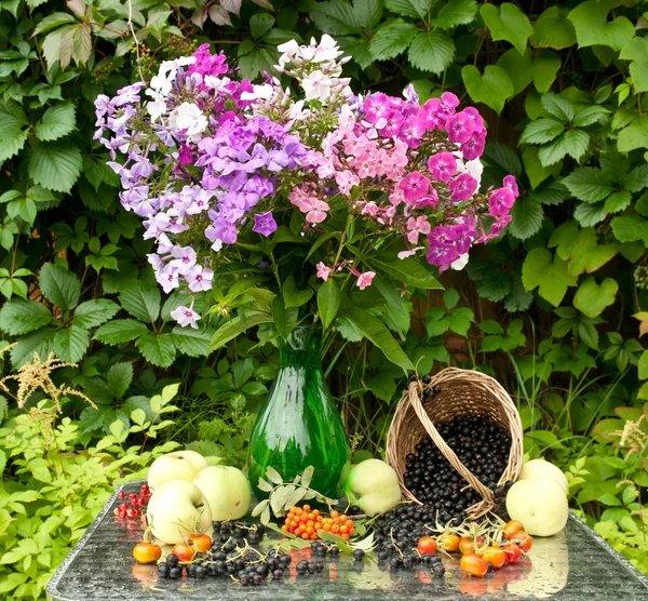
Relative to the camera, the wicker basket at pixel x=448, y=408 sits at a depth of 4.9 ft.
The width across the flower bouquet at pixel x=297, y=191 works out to 1.4 ft.
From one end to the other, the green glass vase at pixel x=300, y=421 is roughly 0.6 ft.
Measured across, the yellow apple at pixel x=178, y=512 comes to 0.2 ft.
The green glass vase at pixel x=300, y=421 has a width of 0.3 ft.
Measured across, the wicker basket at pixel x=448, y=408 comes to 0.5 ft.
